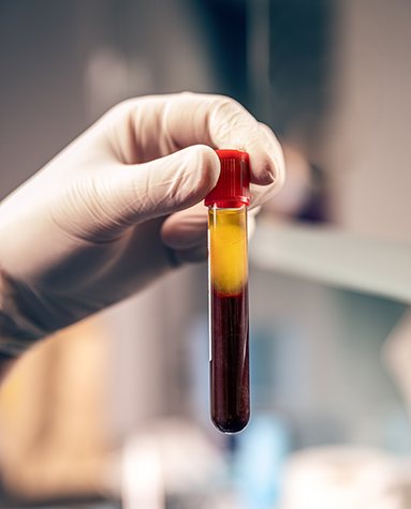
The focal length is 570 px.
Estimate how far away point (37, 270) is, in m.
0.26
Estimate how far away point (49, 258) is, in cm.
25.4
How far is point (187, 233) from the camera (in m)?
0.25
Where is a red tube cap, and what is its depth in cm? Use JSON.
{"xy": [231, 181], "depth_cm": 18.4}
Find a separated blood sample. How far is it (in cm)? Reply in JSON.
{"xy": [229, 292], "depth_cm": 18.3}
